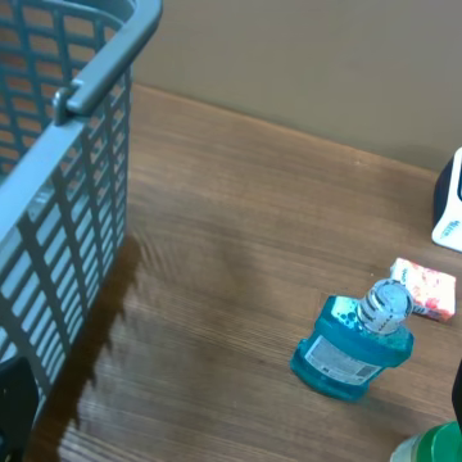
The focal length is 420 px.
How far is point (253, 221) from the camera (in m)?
0.547
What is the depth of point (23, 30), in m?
0.351
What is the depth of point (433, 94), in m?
0.583
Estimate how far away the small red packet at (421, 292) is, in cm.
50.2
